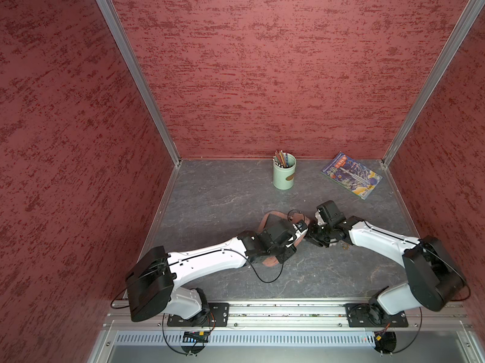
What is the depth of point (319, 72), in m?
0.89
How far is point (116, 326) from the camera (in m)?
0.74
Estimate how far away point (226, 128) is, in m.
1.10
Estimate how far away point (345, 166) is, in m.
1.20
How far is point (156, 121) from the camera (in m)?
1.04
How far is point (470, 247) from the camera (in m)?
0.75
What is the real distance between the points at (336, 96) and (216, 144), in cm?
65.3
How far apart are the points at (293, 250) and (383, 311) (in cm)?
31.0
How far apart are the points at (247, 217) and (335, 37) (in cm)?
79.4
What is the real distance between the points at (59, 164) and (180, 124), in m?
0.57
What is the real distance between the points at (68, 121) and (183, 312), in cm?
60.8
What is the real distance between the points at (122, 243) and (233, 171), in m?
0.58
